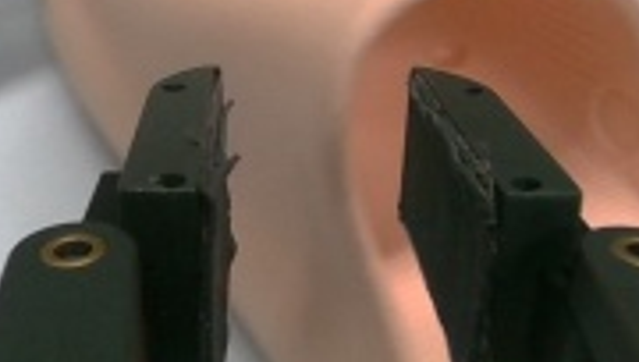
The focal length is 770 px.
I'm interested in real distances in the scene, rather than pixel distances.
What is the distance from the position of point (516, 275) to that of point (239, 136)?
0.209ft

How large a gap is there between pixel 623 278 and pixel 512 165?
0.060 ft

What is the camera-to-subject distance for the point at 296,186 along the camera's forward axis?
0.135 metres

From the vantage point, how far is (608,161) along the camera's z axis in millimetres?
181

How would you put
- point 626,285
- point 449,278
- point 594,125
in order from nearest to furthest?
point 626,285
point 449,278
point 594,125

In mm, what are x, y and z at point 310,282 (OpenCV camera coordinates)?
(-2, 18, 142)

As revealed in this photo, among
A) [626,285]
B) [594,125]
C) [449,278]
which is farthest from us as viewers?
[594,125]

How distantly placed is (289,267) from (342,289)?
13 millimetres

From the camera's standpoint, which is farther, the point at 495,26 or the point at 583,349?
the point at 495,26

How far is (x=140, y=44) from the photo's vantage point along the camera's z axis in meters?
0.160

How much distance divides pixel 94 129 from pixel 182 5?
57 millimetres

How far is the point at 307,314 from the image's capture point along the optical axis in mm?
147

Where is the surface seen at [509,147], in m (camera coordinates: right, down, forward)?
(0.022, -0.004, 0.090)

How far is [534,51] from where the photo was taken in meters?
0.183

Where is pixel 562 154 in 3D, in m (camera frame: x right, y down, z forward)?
(0.057, -0.007, 0.187)

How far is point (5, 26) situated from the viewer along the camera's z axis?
20.5cm

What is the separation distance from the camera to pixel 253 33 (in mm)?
134

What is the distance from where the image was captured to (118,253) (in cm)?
7.4

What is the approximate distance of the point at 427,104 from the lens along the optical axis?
10.4 centimetres

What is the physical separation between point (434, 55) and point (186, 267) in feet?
0.426

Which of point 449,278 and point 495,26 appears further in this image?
point 495,26

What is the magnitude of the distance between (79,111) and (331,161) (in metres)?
0.101
